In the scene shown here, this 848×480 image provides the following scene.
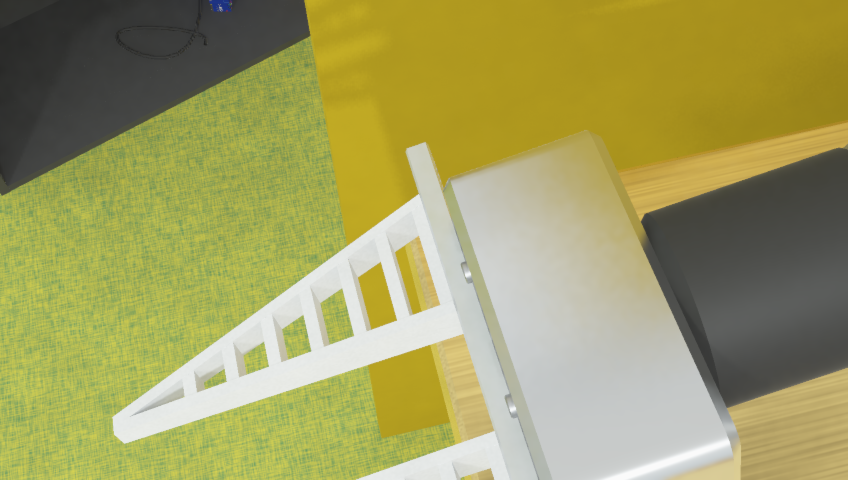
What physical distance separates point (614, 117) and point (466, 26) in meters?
0.169

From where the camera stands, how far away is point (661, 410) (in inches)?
8.39

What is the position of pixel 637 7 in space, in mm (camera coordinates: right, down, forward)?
(122, -132, 642)

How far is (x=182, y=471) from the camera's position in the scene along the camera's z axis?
1264 mm

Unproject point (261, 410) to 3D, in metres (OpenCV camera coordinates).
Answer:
(-0.187, 0.196, 1.294)

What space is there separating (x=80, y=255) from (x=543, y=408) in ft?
4.093

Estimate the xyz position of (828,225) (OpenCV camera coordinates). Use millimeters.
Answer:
(81, -3, 226)

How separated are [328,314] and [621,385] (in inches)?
44.85

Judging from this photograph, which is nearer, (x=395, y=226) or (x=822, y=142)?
(x=395, y=226)

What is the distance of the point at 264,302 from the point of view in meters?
1.353

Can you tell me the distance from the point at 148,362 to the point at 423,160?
1.102 m

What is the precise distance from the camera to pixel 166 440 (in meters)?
1.280

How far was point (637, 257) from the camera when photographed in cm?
23.3

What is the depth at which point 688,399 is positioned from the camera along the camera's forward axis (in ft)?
0.699

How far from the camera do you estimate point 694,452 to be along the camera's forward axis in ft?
0.684

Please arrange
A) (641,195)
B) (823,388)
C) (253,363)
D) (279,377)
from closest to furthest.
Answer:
(279,377) < (823,388) < (641,195) < (253,363)

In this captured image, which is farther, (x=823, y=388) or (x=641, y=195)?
(x=641, y=195)

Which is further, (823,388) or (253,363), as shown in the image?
(253,363)

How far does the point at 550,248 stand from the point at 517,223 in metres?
0.010

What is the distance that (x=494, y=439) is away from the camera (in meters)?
0.236

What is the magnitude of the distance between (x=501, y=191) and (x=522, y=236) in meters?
0.013

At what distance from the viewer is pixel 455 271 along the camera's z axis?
0.855ft

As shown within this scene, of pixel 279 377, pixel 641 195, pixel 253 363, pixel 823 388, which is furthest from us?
pixel 253 363
